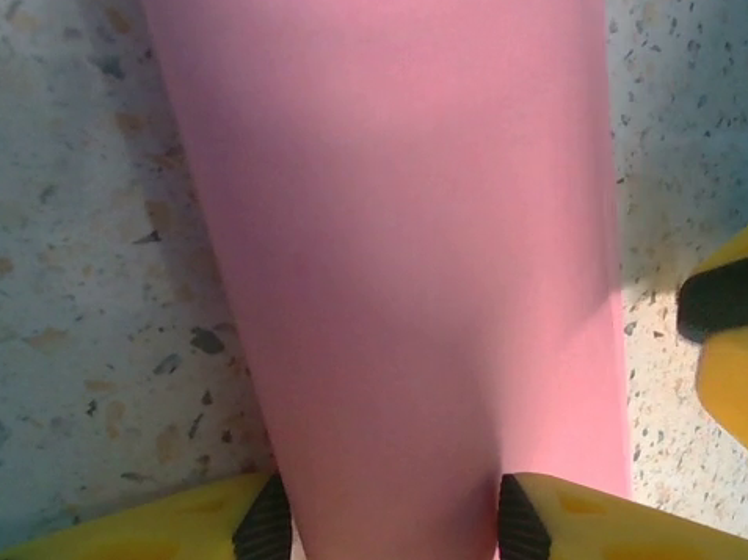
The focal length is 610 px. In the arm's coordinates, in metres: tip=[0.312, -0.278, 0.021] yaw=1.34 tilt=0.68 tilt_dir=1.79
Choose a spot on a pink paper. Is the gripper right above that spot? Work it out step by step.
Pink paper: at (384, 69)
Spot straight below the gripper: (388, 499)
Offset right in the picture ~ 0.001 m
Offset up in the picture ~ 0.063 m
Picture right, in the arm's axes = (cos(yaw), sin(yaw)) = (cos(1.34), sin(1.34)) = (0.229, 0.973)
Picture up, in the arm's axes = (-sin(yaw), cos(yaw)) = (-0.973, 0.229)
Move = offset right * picture right + offset up * picture up = 0.001 * (0.229, 0.973) + 0.063 * (-0.973, 0.229) = (-0.061, 0.015) m
Goal = tip + move = (0.312, -0.278) + (-0.061, 0.015) = (0.251, -0.263) m
Length of the move = sqrt((-0.061)**2 + 0.015**2) = 0.063 m
Lined up (within 0.02 m)? 0.063 >= 0.02, so no
